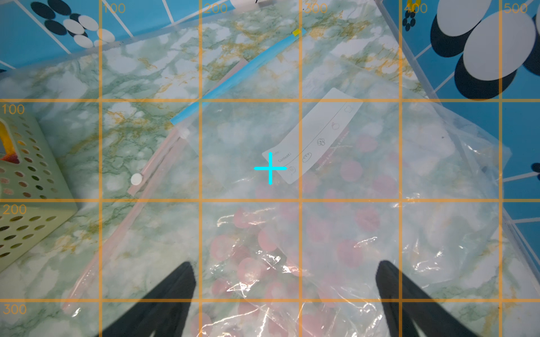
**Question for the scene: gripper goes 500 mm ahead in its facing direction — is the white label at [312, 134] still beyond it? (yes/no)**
No.

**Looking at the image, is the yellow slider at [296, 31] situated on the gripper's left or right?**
right

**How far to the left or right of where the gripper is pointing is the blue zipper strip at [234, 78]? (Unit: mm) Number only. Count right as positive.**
-80

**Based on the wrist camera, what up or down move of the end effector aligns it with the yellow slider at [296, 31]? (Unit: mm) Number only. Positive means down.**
-137

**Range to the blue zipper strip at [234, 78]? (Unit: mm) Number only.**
315

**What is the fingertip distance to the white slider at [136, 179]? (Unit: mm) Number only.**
274

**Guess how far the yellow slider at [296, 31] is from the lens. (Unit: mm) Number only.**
341

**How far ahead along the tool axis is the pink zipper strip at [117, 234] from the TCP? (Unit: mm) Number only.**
123

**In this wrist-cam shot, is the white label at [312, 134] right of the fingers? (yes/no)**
Yes.

